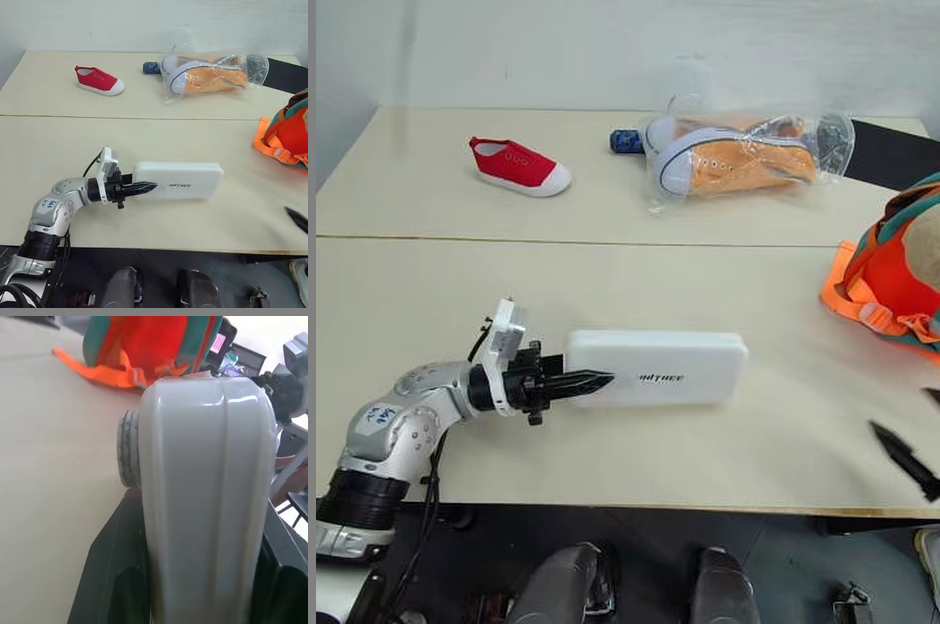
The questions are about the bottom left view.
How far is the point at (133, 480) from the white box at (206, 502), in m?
about 0.021 m
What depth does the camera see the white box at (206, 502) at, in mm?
about 58 mm
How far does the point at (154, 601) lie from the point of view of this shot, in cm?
about 6.4 cm
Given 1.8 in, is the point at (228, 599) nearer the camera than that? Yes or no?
no
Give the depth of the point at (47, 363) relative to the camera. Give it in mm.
about 352 mm
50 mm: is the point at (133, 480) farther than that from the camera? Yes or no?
yes
